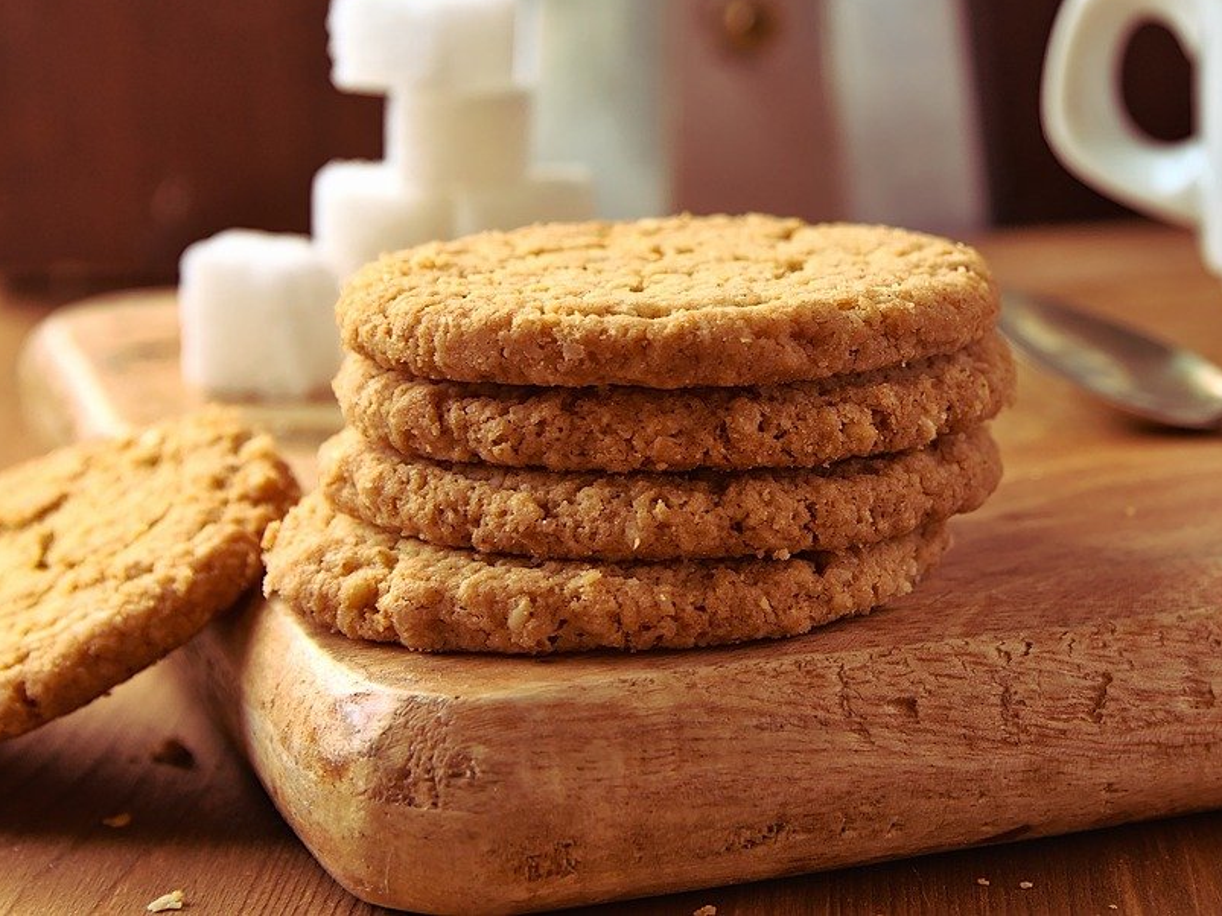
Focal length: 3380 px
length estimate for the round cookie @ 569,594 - 70 millimeters
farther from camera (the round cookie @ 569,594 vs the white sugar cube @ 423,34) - the white sugar cube
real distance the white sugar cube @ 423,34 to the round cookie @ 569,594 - 116 millimeters
